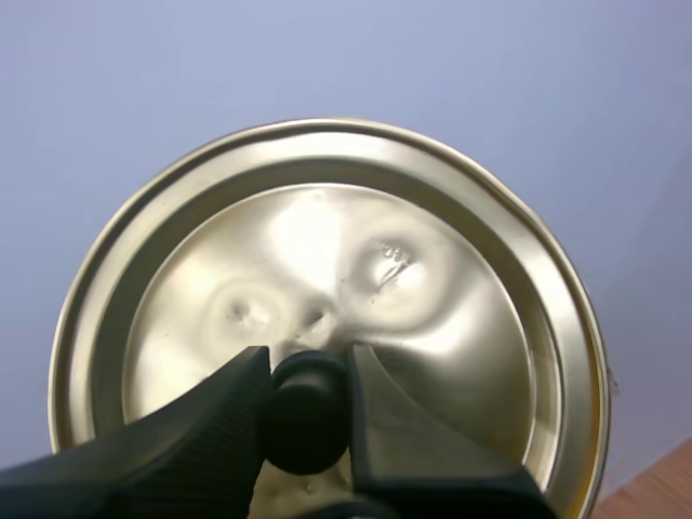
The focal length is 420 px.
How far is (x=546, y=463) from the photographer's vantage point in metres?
0.135

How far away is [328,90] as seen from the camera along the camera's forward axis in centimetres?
28.6

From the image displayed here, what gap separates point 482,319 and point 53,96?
273mm

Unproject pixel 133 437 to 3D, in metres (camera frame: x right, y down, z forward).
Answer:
(-0.038, 0.031, 0.073)

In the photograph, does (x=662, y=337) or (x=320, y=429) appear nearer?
(x=320, y=429)

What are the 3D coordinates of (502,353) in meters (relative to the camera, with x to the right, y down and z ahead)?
(0.051, 0.032, 0.143)

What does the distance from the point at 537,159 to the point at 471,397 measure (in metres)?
0.274

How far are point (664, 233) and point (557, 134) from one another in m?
0.176

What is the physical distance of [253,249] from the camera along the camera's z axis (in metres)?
0.150

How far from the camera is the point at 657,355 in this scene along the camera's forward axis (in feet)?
1.572

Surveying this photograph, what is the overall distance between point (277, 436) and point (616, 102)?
1.279 ft

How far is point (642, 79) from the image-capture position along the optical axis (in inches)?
13.93

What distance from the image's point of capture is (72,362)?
5.69 inches

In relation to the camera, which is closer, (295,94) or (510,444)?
(510,444)

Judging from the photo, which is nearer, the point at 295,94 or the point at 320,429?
the point at 320,429

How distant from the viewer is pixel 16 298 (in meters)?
0.278

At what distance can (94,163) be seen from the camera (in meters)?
0.262

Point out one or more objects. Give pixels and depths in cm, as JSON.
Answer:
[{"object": "gold lid", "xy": [325, 292], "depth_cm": 14.6}]
